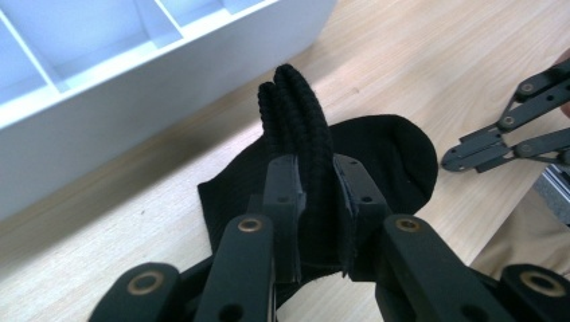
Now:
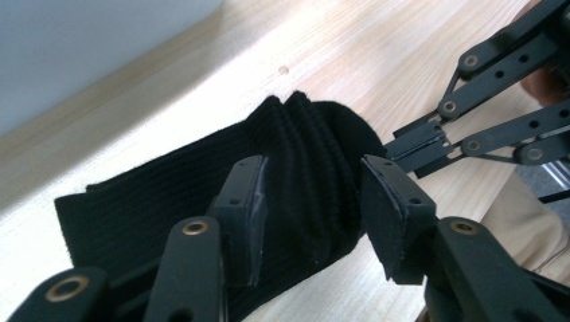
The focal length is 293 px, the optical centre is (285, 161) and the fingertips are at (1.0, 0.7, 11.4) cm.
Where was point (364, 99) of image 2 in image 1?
[418, 114]
